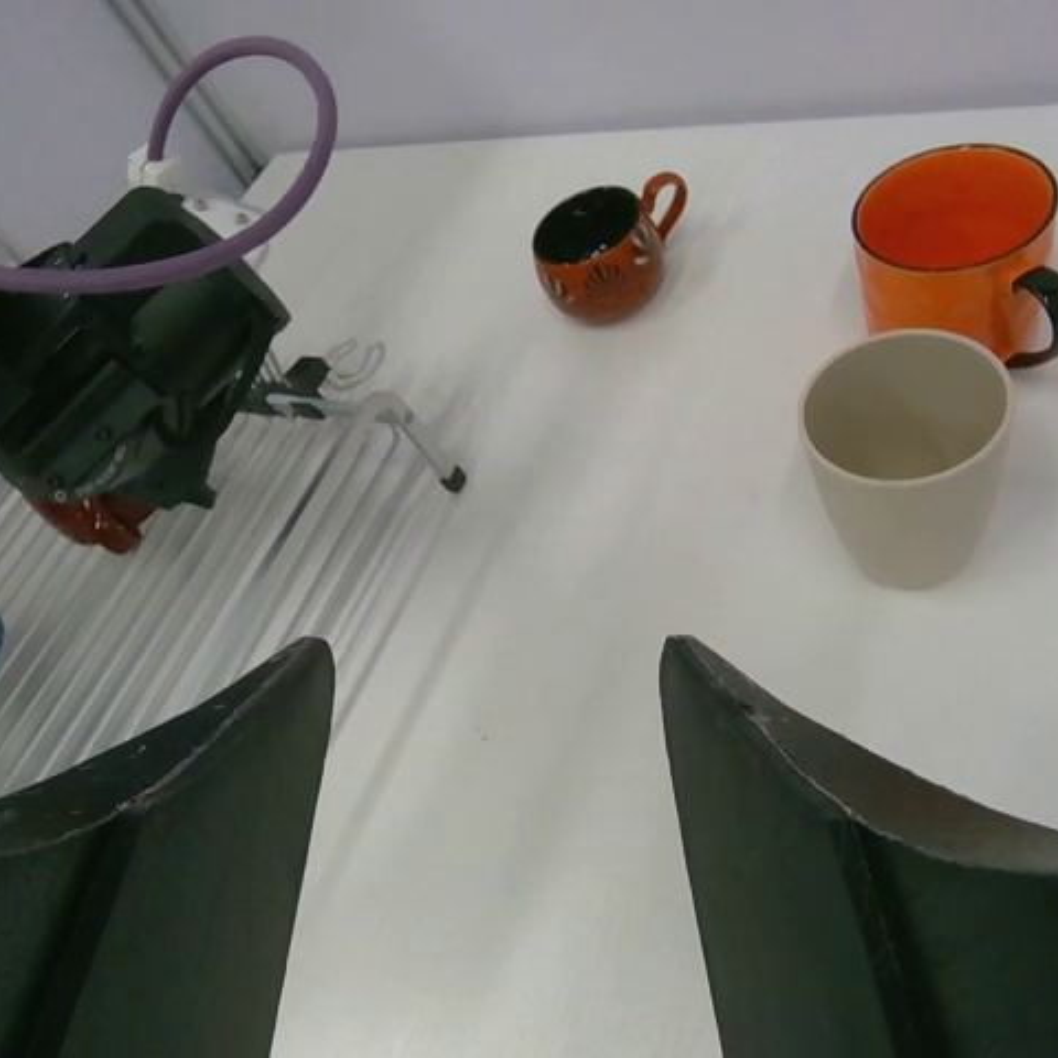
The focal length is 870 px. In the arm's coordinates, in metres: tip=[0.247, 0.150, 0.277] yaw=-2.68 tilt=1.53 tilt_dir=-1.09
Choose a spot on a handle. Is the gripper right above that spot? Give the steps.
Handle: pixel (1056, 296)
Going straight down, the gripper lands at: (748, 957)
Gap right in the picture ≈ 0.185 m
Gap up in the picture ≈ 0.230 m
Picture right, in the arm's axes = (cos(yaw), sin(yaw)) = (cos(-2.68), sin(-2.68)) = (-0.895, -0.445)
Picture up, in the arm's axes = (-sin(yaw), cos(yaw)) = (0.445, -0.895)
Move = gap right × picture right + gap up × picture up = 0.185 × (-0.895, -0.445) + 0.230 × (0.445, -0.895) = (-0.063, -0.288) m
Goal = tip + move = (0.247, 0.150) + (-0.063, -0.288) = (0.184, -0.138) m
Distance to move = √((-0.063)² + (-0.288)²) = 0.295 m
Lined up (within 0.02 m)? 0.295 ≥ 0.02, so no
